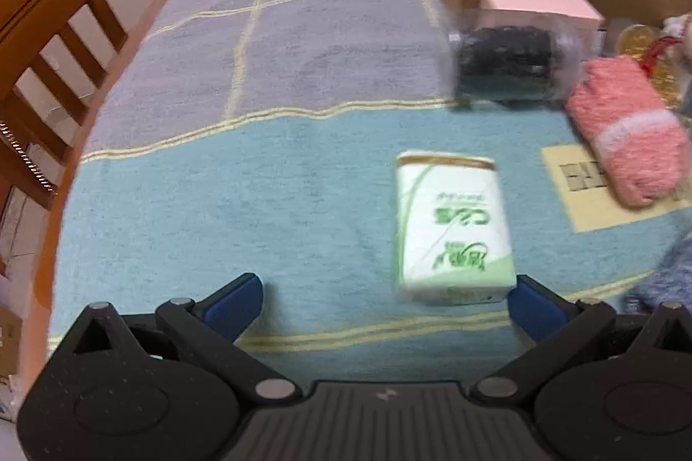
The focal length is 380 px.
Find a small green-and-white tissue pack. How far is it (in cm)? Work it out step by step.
Position in the image: (454, 246)
Endpoints: (397, 227), (507, 227)
Span in the image = 507 - 397 = 110 px
Actual span: about 4.4 cm
Depth = focal length * actual span / span in the image = 380 * 4.4 / 110 = 15.2 cm
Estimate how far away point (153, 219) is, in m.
0.177
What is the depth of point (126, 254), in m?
0.166
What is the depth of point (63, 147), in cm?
45.3
